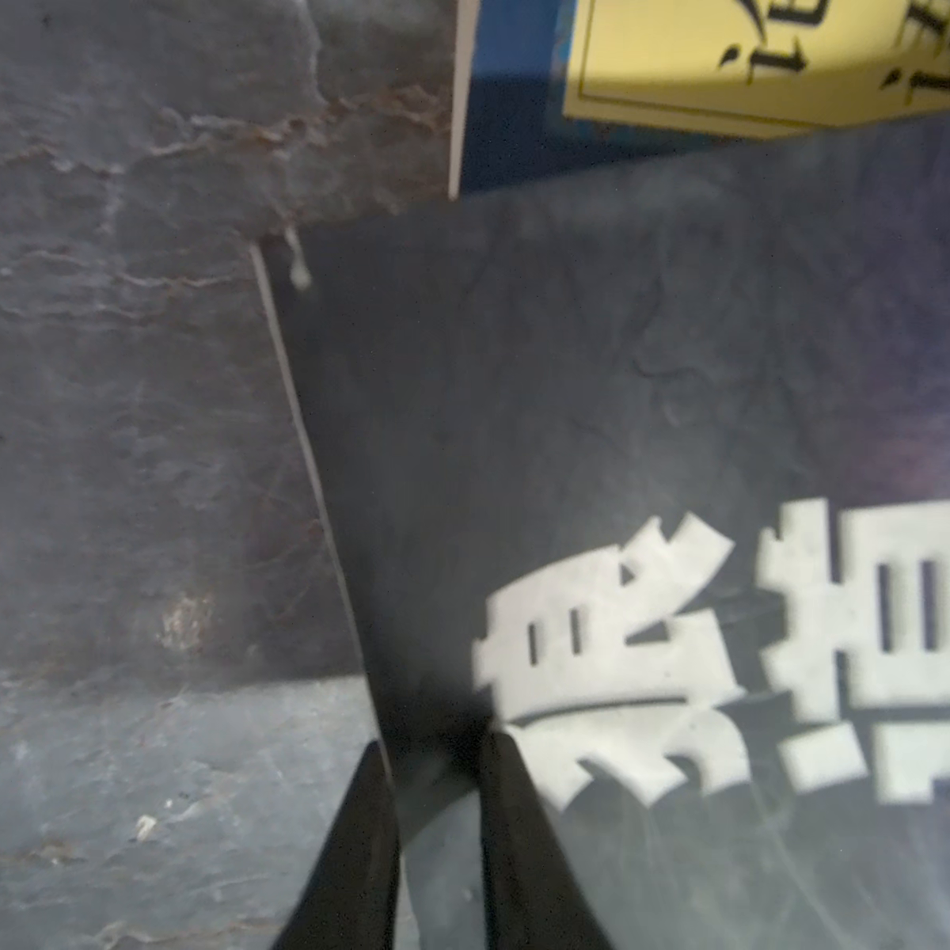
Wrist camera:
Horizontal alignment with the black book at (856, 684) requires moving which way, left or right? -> Right.
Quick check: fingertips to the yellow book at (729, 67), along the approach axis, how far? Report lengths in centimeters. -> 4.1 cm.
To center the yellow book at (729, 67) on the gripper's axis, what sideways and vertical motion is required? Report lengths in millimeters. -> Right 48 mm; up 103 mm.
